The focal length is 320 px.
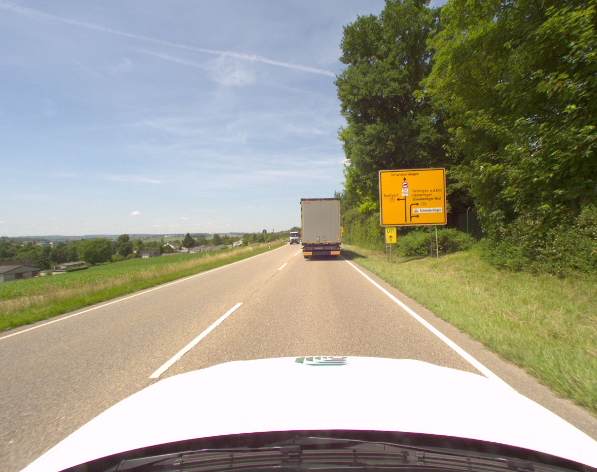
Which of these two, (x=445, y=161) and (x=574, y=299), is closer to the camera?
(x=574, y=299)

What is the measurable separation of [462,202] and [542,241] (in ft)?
49.8

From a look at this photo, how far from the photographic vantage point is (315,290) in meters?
9.23

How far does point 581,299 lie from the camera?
6393 millimetres

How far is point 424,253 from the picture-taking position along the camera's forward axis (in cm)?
1865

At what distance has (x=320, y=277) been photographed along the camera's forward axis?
12175mm

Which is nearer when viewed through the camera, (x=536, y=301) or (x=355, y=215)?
(x=536, y=301)

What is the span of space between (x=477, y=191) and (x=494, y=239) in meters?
2.40

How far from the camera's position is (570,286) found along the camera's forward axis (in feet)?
23.8

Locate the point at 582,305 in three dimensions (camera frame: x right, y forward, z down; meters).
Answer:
(5.61, 6.00, 1.36)

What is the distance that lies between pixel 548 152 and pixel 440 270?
571 cm

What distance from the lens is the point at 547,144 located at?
8221 mm

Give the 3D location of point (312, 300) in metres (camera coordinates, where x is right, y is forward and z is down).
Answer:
(0.37, 7.83, 1.55)

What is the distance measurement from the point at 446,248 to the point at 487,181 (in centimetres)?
667

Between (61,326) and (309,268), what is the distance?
10642 millimetres

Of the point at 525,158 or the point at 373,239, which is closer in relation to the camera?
the point at 525,158

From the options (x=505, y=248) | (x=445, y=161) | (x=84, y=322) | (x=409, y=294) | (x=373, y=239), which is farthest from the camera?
(x=373, y=239)

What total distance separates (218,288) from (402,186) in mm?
11422

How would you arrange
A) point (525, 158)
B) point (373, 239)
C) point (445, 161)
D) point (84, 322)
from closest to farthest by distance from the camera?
point (84, 322) < point (525, 158) < point (445, 161) < point (373, 239)

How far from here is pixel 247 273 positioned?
48.7 ft

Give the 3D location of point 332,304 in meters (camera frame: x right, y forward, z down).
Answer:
(0.79, 7.17, 1.52)

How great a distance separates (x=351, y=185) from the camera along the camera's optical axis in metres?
37.7

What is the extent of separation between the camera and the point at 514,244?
34.4ft
